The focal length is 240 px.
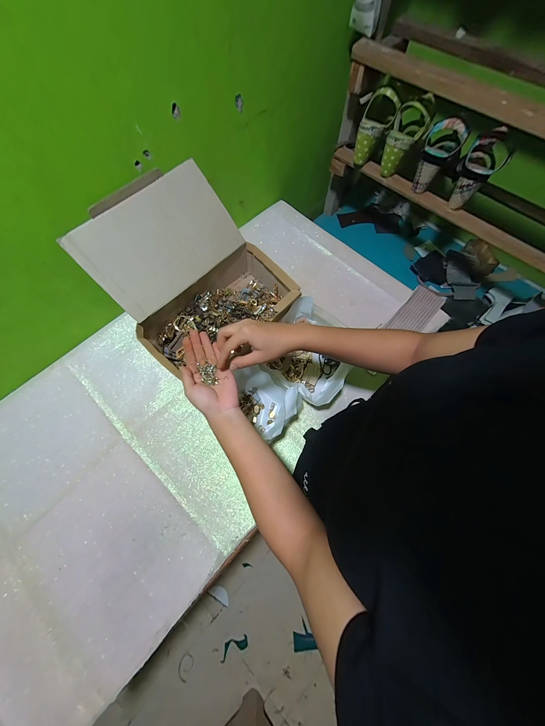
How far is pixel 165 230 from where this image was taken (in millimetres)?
515

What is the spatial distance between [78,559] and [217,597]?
2.802ft

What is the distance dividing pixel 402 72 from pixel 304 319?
553 mm

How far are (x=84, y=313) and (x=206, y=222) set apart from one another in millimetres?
354

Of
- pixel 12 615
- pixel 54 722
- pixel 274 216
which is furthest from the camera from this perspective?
pixel 274 216

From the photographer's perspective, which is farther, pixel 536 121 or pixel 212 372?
pixel 536 121

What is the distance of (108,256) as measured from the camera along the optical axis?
47.4 cm

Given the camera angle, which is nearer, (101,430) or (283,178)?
(101,430)

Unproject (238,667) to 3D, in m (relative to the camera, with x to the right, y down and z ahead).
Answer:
(-0.134, 1.194, 0.941)

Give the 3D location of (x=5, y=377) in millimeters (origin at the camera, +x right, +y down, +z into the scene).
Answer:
(-606, 32, 544)

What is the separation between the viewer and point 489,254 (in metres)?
0.828

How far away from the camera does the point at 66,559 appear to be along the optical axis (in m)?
0.456

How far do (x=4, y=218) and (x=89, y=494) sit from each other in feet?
1.682

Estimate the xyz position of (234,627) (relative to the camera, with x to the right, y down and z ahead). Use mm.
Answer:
(-156, 1095, 992)

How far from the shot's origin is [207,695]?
92.1cm

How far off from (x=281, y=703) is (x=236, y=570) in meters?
0.448

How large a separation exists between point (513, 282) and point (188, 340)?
111.2 centimetres

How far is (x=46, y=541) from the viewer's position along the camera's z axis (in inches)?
18.32

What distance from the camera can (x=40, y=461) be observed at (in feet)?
1.698

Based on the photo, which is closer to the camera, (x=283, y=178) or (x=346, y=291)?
(x=346, y=291)

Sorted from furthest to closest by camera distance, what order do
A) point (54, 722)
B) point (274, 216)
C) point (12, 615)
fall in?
point (274, 216) > point (12, 615) > point (54, 722)

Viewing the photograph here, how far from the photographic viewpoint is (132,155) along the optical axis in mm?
434

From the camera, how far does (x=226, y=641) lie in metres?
0.979
